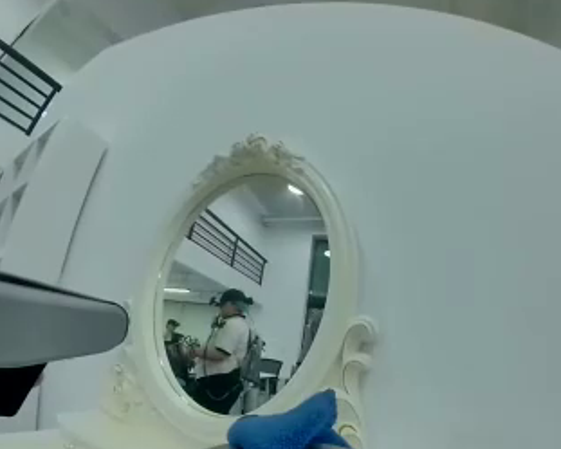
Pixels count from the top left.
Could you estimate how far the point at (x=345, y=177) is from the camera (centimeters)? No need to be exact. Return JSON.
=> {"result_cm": 64}
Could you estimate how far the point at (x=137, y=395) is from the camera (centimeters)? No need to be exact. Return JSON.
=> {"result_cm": 57}
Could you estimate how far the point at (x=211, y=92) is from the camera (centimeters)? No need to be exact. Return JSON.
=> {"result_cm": 102}
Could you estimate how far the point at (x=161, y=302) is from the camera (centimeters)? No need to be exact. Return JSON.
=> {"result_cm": 69}
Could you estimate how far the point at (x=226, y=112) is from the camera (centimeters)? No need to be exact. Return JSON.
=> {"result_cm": 92}
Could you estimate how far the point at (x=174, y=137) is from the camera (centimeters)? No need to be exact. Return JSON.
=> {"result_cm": 99}
